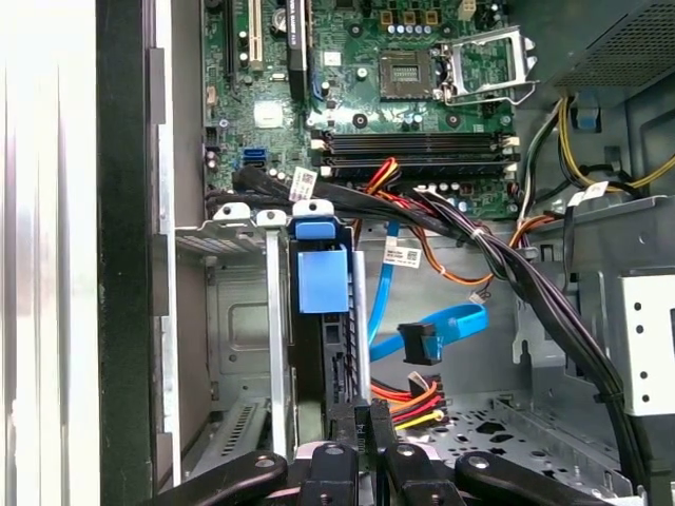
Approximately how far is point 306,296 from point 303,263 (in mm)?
14

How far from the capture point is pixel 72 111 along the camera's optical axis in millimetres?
328

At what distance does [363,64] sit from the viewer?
33.0 cm

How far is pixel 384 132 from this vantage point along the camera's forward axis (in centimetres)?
32.8

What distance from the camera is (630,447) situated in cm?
19.8

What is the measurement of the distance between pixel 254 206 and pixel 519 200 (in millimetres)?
204

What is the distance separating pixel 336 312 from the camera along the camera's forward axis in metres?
0.18

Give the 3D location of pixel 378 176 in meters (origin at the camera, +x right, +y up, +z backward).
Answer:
(0.026, 0.050, -0.258)

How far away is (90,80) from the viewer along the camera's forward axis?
329 mm

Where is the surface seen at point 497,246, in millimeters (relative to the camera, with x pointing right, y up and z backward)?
(102, 7, -262)

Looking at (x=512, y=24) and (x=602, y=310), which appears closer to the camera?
(x=602, y=310)

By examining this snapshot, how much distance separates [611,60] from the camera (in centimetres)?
27.5

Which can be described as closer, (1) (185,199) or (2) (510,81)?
(1) (185,199)

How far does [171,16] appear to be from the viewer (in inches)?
6.72

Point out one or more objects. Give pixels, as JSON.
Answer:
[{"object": "blue flat cable", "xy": [448, 322]}]

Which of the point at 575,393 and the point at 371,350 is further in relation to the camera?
the point at 575,393

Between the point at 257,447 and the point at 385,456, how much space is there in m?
0.14

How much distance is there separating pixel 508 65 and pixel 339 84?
13.5 cm
